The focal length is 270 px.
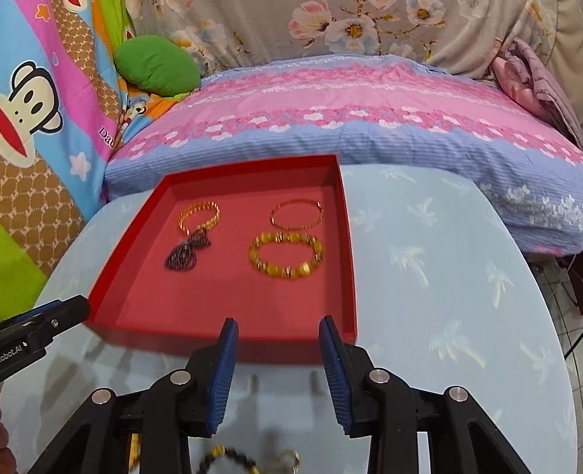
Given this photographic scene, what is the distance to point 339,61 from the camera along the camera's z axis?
0.88 meters

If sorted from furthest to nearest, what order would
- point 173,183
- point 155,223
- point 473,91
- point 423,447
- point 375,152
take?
point 473,91, point 375,152, point 173,183, point 155,223, point 423,447

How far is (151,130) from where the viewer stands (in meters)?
0.58

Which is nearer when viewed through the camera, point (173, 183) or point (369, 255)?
point (369, 255)

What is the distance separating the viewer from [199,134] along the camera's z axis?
480mm

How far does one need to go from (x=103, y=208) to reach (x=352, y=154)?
0.46 m

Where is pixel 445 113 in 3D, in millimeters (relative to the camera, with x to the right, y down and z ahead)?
(330, -271, 469)

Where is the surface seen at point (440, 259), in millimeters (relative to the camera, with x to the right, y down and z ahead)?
(149, 19, 242)

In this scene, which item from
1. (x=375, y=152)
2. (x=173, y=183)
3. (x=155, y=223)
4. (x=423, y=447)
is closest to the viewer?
(x=423, y=447)

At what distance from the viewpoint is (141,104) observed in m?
0.66

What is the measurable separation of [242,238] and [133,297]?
0.464 ft

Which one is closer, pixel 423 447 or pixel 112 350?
pixel 423 447

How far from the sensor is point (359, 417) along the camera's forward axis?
6.1 cm

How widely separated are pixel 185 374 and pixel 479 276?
26.6cm

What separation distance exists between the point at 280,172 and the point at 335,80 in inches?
21.86

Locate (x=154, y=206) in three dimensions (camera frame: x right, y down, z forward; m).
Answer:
(-0.179, -0.043, 0.322)

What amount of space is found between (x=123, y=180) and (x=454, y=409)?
0.60 meters

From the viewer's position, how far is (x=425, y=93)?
598 mm

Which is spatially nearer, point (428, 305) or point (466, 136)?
point (428, 305)

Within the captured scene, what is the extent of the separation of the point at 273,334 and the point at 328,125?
360 millimetres

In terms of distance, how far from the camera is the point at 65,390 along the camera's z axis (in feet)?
0.57

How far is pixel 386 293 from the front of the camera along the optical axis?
0.22m

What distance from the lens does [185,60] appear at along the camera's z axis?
797 millimetres
